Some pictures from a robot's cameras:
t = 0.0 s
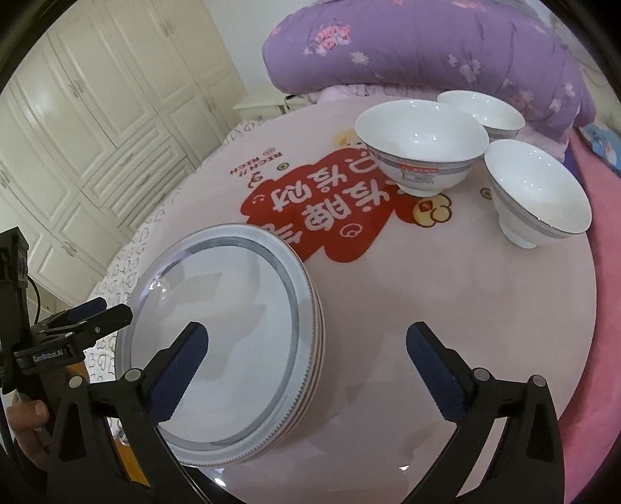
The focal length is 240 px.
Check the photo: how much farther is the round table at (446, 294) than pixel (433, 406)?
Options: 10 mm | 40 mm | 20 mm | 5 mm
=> 40 mm
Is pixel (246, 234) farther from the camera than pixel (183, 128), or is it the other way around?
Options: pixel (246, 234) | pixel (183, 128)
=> pixel (183, 128)
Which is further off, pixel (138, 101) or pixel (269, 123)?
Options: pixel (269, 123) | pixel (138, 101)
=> pixel (138, 101)
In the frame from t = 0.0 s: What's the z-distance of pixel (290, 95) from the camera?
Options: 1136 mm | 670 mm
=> 1136 mm
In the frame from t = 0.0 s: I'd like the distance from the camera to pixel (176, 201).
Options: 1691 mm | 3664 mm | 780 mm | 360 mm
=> 360 mm
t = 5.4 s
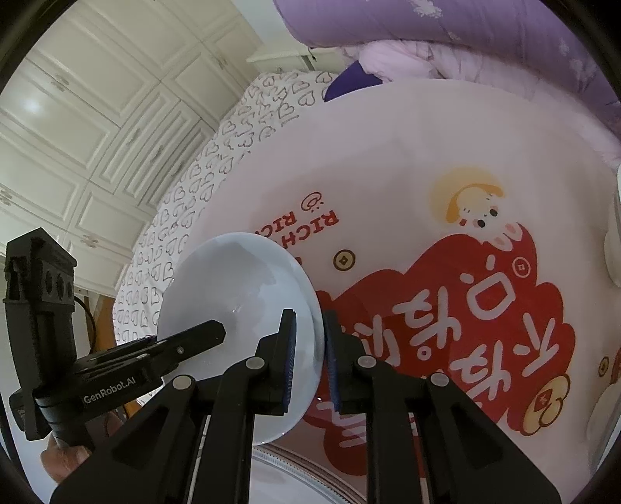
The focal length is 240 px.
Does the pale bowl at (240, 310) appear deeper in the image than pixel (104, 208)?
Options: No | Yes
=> No
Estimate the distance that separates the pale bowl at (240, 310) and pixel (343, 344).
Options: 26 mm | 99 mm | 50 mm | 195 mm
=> 99 mm
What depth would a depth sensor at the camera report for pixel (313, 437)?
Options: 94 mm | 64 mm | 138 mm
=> 138 mm
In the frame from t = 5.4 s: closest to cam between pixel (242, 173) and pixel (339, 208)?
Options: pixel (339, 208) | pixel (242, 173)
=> pixel (339, 208)
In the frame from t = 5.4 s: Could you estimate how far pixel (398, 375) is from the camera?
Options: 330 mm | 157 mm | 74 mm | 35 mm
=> 74 mm
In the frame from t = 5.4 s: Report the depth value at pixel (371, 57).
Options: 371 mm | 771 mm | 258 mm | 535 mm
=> 371 mm
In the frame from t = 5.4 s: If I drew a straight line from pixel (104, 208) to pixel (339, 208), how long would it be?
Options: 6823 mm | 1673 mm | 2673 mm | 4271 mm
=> 1673 mm
